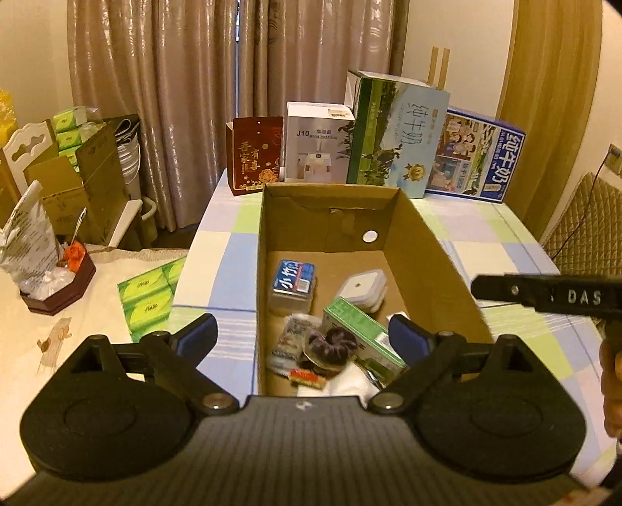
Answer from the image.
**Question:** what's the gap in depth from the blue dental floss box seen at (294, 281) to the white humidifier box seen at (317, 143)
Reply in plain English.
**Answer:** The depth of the white humidifier box seen at (317, 143) exceeds that of the blue dental floss box seen at (294, 281) by 18.4 centimetres.

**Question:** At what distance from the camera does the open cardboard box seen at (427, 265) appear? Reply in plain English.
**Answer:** The depth of the open cardboard box seen at (427, 265) is 35.2 centimetres.

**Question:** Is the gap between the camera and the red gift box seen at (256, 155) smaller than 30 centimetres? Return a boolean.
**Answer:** false

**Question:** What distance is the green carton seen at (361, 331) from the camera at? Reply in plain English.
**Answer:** In this image, the depth of the green carton seen at (361, 331) is roughly 31.0 centimetres.

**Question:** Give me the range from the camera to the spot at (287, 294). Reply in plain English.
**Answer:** Measured from the camera, the spot at (287, 294) is 36.2 centimetres away.

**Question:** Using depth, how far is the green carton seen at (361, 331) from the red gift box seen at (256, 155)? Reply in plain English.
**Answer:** A straight line from the green carton seen at (361, 331) to the red gift box seen at (256, 155) would be 41.9 centimetres long.

